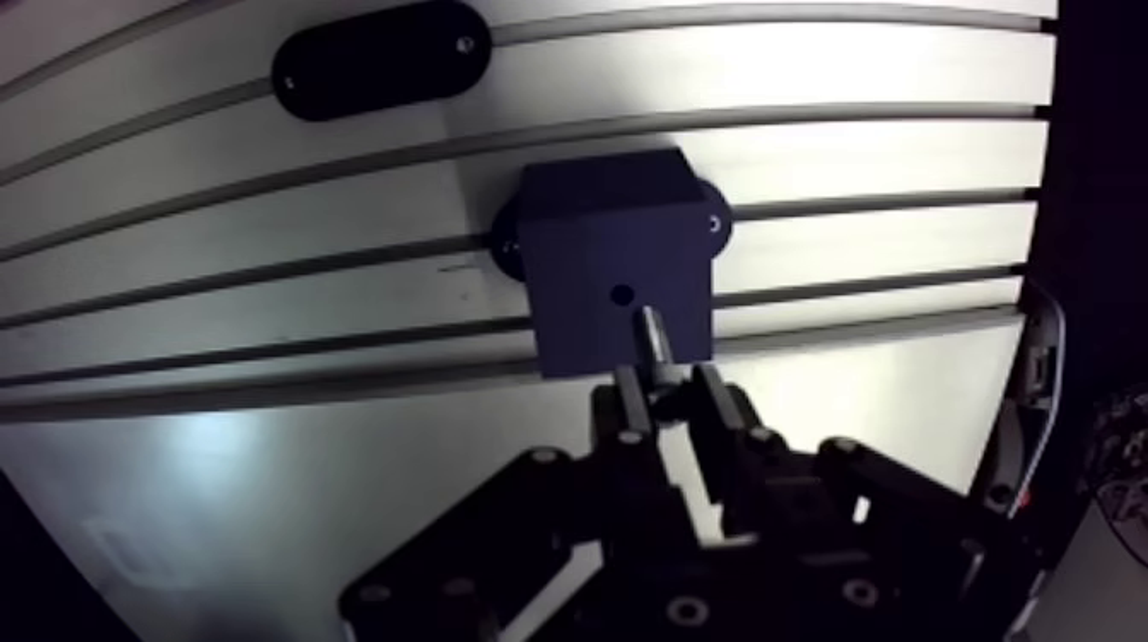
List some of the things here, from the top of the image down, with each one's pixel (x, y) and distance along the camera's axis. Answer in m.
- black oval plate: [415, 52]; 0.265 m
- dark blue box: [602, 239]; 0.249 m
- black oval plate: [503, 245]; 0.317 m

